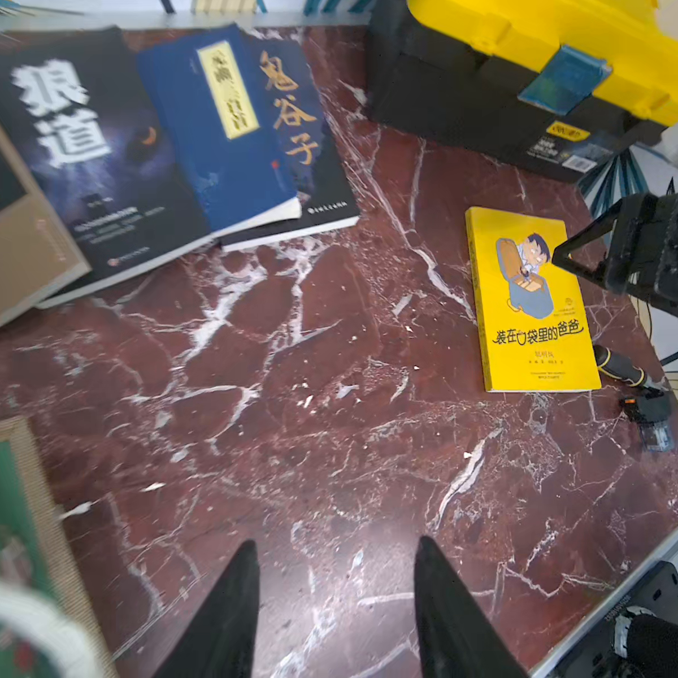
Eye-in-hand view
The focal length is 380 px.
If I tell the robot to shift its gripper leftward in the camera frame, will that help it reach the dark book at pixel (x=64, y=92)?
yes
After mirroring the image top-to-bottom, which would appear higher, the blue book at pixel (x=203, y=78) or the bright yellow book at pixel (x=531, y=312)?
the bright yellow book
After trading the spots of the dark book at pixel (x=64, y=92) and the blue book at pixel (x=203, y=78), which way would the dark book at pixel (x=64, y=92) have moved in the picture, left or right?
right
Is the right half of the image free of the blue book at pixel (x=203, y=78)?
yes
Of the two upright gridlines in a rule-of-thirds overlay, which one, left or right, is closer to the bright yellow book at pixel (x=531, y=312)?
right
